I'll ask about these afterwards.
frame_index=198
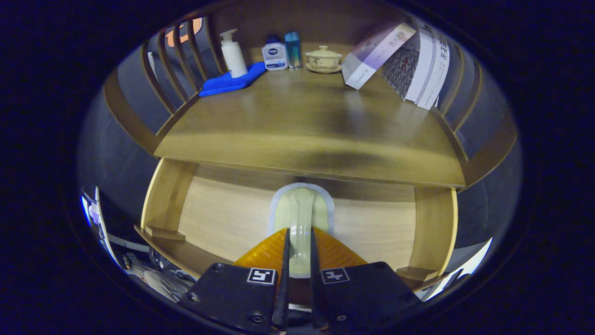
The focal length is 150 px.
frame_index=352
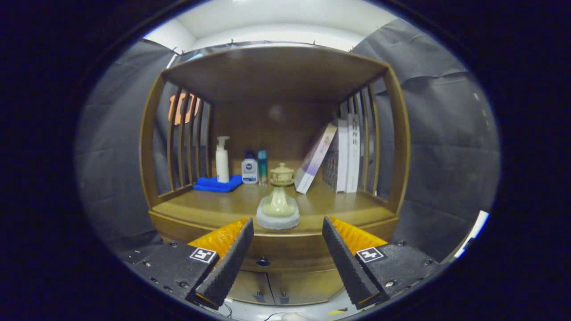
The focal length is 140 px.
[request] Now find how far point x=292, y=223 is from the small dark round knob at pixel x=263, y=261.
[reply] 10.7 cm
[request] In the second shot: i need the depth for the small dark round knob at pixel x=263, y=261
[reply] 19.5 cm
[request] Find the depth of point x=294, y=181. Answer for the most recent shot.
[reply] 50.2 cm
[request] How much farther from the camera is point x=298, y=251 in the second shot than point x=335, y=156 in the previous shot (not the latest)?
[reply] 4.9 cm
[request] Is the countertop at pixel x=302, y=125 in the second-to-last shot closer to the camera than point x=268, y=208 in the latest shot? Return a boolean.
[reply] true
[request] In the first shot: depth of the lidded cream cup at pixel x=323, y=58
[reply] 22.5 cm
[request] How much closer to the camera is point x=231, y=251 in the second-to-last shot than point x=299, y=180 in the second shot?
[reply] 23.3 cm
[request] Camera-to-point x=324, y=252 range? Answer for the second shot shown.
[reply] 19.7 cm
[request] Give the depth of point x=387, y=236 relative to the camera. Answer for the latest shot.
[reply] 20.7 cm
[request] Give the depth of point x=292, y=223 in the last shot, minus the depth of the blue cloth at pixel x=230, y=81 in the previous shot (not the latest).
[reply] -3.4 cm
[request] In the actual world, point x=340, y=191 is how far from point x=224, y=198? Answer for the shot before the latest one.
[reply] 20.0 cm
